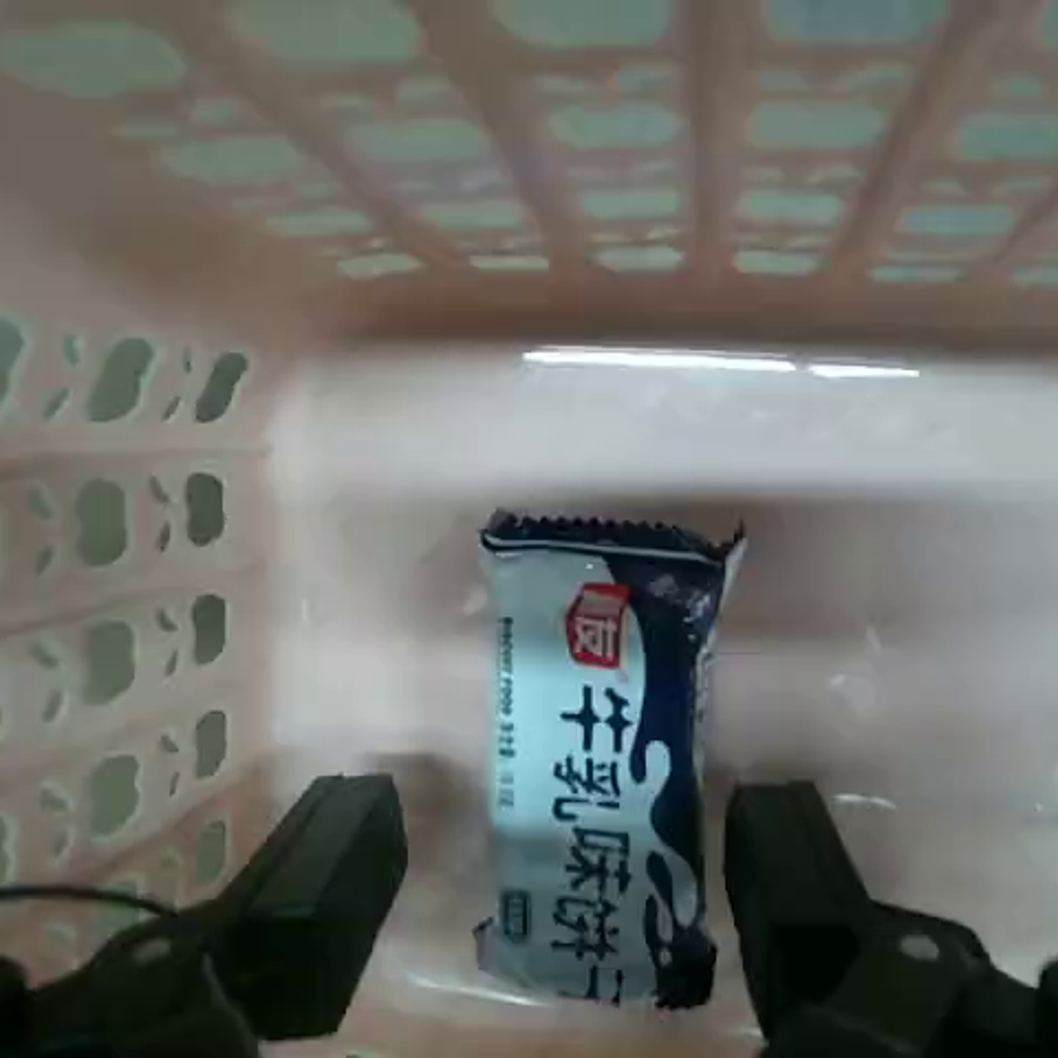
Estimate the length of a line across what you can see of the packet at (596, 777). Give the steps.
True size ~ 8.8 cm
Edges: (581, 997), (614, 522)
Size in the image = sqrt((614 - 581)**2 + (997 - 522)**2) = 476 px
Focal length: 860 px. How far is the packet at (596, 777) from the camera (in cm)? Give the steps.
Depth = focal length * true size / size in the image = 860 * 8.8 / 476 = 15.9 cm
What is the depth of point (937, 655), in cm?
16.6
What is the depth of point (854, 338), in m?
0.16
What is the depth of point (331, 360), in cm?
16.3
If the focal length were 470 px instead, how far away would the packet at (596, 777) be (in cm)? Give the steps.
Depth = focal length * true size / size in the image = 470 * 8.8 / 476 = 8.7 cm
